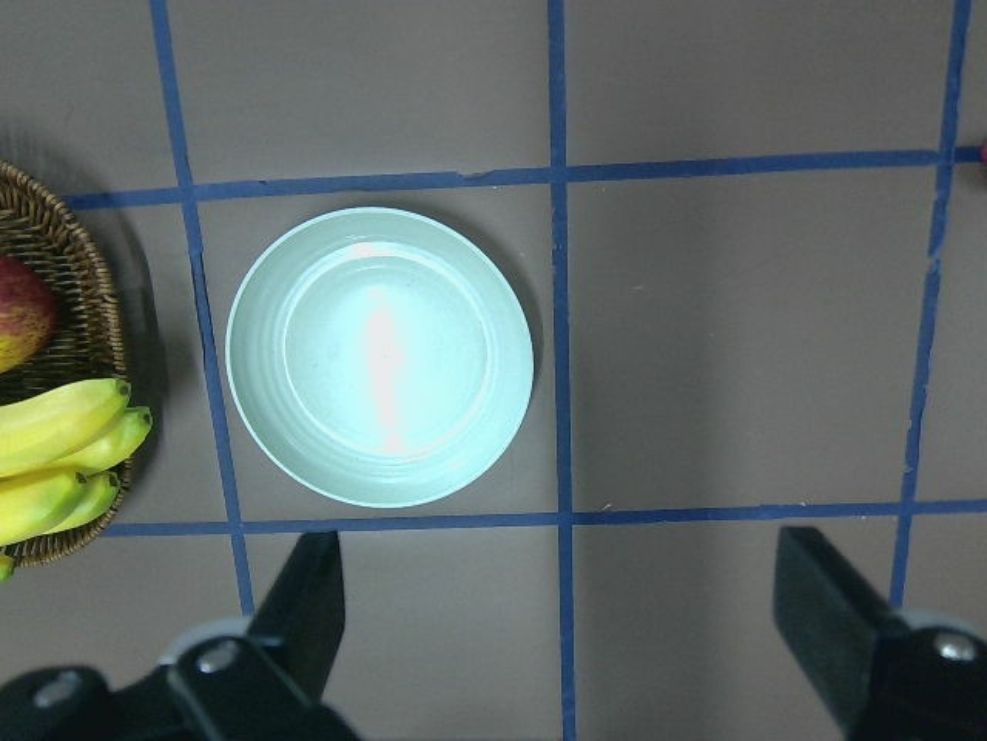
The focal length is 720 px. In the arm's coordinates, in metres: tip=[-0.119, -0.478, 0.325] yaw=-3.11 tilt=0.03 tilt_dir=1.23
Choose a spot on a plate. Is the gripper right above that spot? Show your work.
Plate: at (381, 358)
Spot straight below the gripper: (540, 310)
Error right in the image ~ -0.106 m
Error up in the image ~ -0.030 m
Image right, in the arm's axes = (cos(yaw), sin(yaw)) = (cos(-3.11), sin(-3.11)) = (-1.000, -0.032)
Image up, in the arm's axes = (-sin(yaw), cos(yaw)) = (0.032, -1.000)
Move = error right * image right + error up * image up = -0.106 * (-1.000, -0.032) + (-0.030) * (0.032, -1.000) = (0.105, 0.033) m
New position = tip + move = (-0.119, -0.478) + (0.105, 0.033) = (-0.014, -0.445) m
Length of the move = sqrt(0.105**2 + 0.033**2) = 0.110 m
Lined up (within 0.02 m)? 0.110 >= 0.02, so no
